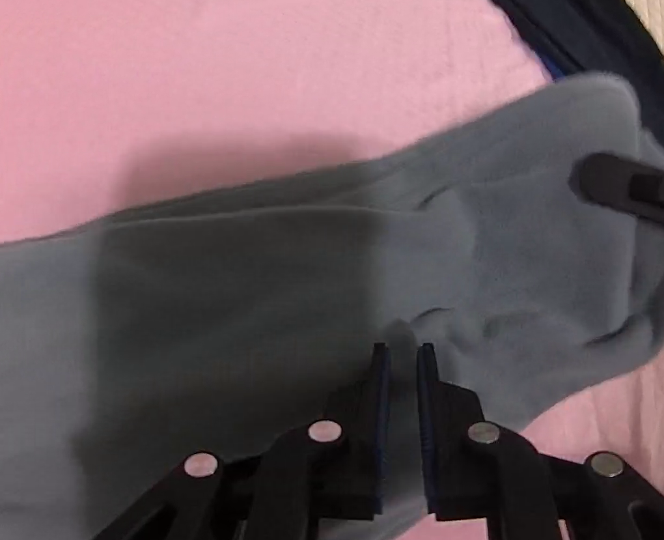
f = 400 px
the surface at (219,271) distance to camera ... 12.4 centimetres
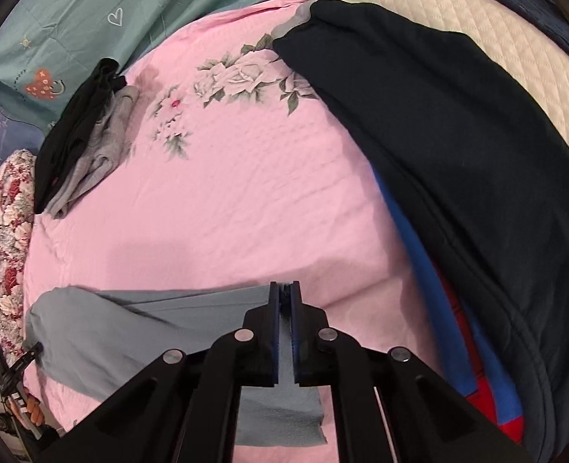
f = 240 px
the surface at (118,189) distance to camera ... 27.4 centimetres
